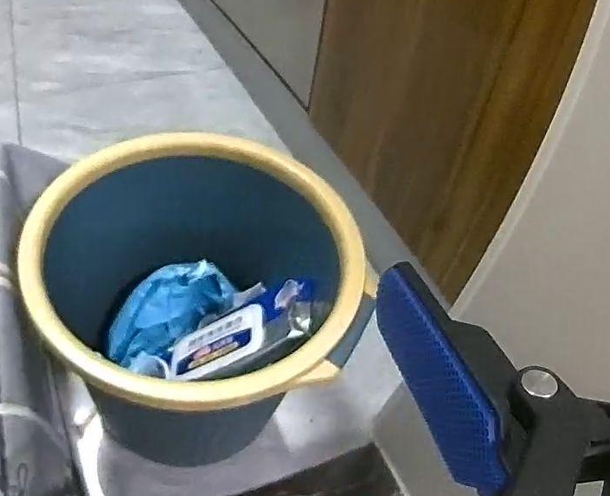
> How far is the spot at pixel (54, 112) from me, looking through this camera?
88.0 centimeters from the camera.
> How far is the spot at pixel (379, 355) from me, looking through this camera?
67.5 centimeters from the camera.
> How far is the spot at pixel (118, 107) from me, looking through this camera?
92.6 centimeters from the camera.
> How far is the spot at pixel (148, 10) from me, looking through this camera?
121.7 centimeters from the camera.
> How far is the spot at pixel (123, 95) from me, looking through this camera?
95.2 centimeters from the camera.
